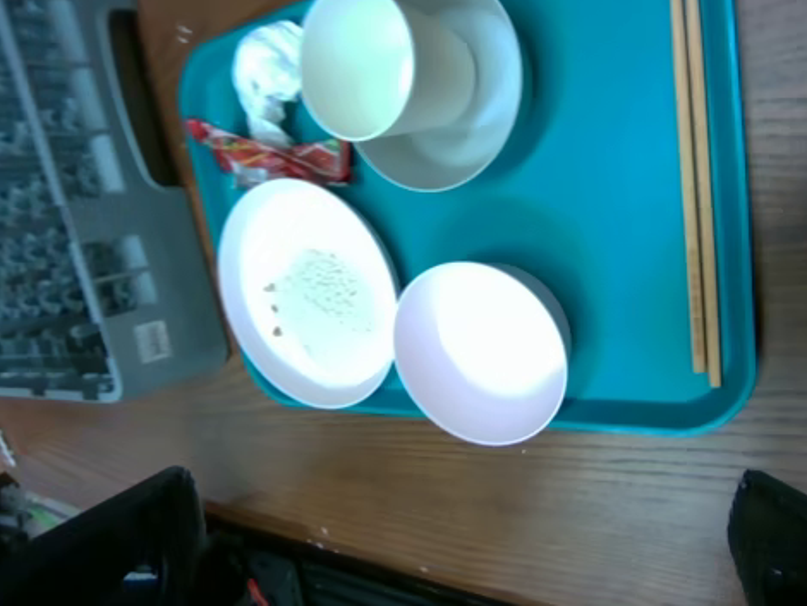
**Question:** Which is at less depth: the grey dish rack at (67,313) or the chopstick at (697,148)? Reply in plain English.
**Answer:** Between the grey dish rack at (67,313) and the chopstick at (697,148), the one that comes first in depth is the chopstick.

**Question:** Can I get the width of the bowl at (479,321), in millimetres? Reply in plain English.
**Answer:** The bowl at (479,321) is roughly 113 mm across.

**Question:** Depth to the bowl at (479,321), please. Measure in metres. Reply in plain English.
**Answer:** The range from the camera to the bowl at (479,321) is 0.37 m.

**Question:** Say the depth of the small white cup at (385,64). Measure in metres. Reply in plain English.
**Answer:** The distance between the lens and the small white cup at (385,64) is 0.27 m.

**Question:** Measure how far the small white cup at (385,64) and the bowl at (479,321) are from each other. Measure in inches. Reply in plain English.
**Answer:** The straight-line distance between the small white cup at (385,64) and the bowl at (479,321) is 7 in.

